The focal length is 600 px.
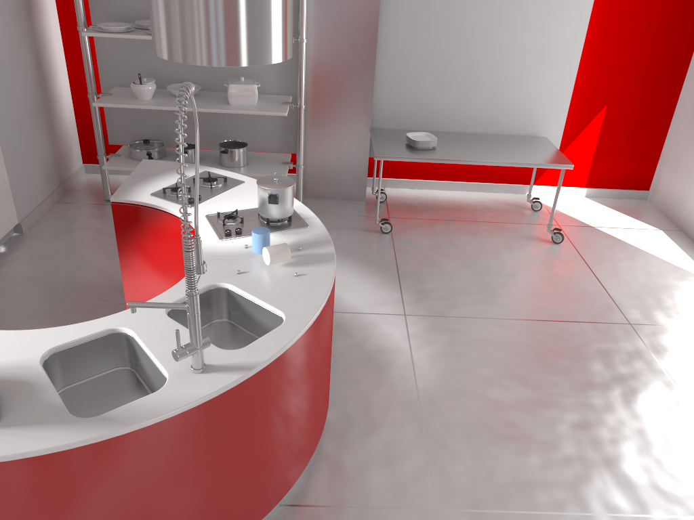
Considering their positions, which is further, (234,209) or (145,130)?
(145,130)

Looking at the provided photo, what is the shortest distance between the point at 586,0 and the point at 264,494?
444 cm

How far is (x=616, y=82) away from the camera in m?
5.39

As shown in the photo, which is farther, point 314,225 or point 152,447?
point 314,225

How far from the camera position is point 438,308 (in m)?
4.02

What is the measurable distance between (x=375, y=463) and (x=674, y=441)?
5.10ft

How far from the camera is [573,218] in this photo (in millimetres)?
5444

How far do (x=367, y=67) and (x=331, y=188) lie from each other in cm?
112

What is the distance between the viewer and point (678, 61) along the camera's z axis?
5.30 m

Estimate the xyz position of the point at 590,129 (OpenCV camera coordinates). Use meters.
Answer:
(2.27, -1.21, 5.60)

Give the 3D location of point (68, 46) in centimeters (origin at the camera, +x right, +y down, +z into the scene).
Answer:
(-241, -185, 520)

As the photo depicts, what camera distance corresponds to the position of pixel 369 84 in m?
5.01

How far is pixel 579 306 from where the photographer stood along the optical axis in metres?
4.14

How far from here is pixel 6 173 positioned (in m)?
4.38

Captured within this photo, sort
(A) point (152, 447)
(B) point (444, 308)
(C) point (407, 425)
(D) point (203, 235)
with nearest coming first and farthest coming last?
(A) point (152, 447) → (D) point (203, 235) → (C) point (407, 425) → (B) point (444, 308)

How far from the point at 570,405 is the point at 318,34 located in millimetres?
3356

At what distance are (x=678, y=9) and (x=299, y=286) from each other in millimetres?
4558

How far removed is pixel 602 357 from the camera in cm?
365

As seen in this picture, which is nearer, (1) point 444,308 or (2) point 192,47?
(2) point 192,47

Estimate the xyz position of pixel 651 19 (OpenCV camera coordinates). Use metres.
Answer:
(2.60, -2.06, 5.13)

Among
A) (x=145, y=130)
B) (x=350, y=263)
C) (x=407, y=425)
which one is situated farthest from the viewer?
(x=145, y=130)

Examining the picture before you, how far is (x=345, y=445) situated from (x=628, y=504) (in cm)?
131

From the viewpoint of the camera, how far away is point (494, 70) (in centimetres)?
503
